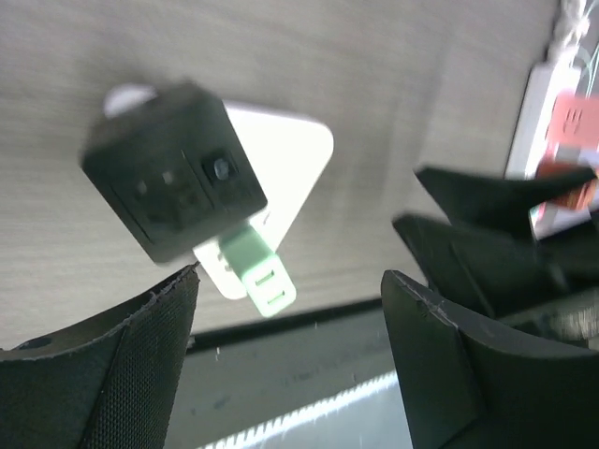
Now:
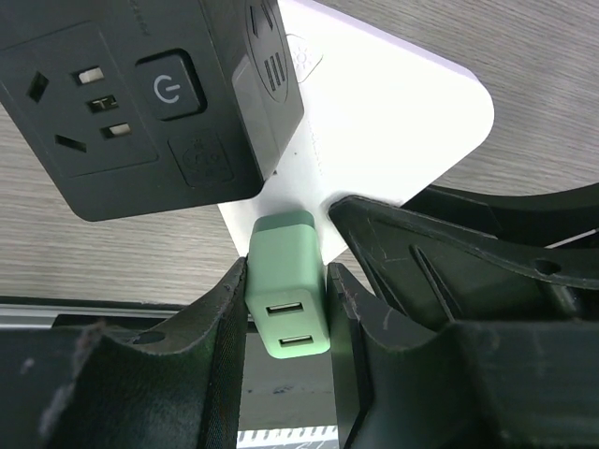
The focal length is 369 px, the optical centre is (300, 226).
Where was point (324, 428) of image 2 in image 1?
[264, 426]
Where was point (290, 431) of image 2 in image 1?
[235, 438]
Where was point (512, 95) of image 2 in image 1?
[360, 124]
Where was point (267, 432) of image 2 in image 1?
[214, 446]
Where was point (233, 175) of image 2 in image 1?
moved
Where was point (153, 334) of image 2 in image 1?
on the gripper
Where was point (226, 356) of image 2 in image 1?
on the gripper
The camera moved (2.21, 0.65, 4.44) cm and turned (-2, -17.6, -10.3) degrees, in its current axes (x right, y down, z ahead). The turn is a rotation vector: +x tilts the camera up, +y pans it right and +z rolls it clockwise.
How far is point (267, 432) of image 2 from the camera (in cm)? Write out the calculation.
Match in image 1: (214, 446)
Lens distortion: small
With the camera's turn undone = (214, 446) rotated by (2, 17.6, 10.3) degrees = (294, 413)
Disparity in x = 294 - 267 = 27 px
Pixels from centre = 294 - 300 = -6 px
Depth = (focal length * move right - pixels from centre * move ahead) / disparity = (369 * 2.21 - (-6) * 4.44) / 27 = (815.49 - (-26.64)) / 27 = 842.13 / 27 = 31.2 cm
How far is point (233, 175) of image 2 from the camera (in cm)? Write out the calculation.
Match in image 1: it moved, so can't triangulate
Depth: about 9.2 cm
